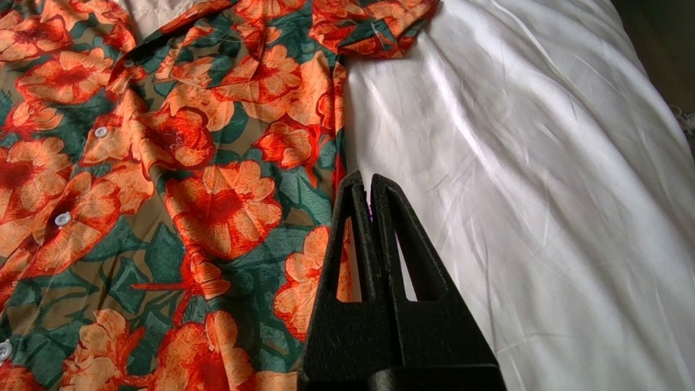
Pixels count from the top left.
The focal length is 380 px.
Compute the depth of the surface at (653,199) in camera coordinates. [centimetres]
32.1 centimetres

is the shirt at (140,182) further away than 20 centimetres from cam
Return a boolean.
true

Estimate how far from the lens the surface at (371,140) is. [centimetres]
36.7 centimetres

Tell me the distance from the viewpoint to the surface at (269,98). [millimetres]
402 millimetres

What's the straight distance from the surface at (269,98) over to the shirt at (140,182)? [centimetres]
15.3 centimetres

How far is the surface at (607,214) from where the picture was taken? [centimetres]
31.4 centimetres

